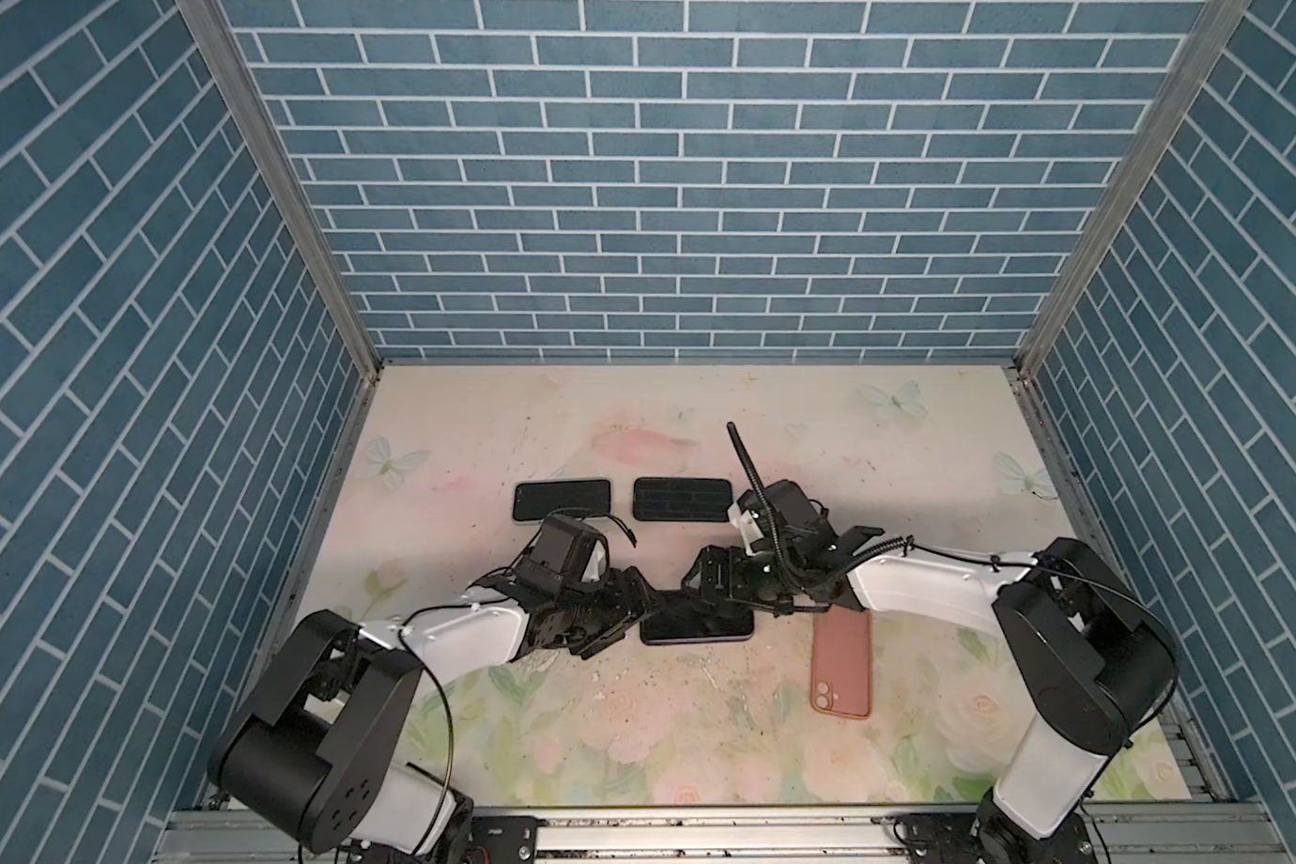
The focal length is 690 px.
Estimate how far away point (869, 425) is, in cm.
115.7
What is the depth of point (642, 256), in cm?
110.0
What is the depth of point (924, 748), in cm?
83.1
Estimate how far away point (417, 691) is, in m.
0.48
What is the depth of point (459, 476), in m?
1.08
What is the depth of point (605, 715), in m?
0.85
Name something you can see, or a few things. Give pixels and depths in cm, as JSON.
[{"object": "blue phone", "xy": [532, 500], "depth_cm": 104.1}]
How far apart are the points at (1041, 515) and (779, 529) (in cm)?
54.9
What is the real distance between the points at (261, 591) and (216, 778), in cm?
57.6
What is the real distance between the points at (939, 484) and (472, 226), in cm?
82.7
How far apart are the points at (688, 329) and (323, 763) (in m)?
0.91
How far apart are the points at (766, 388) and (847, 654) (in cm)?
47.9
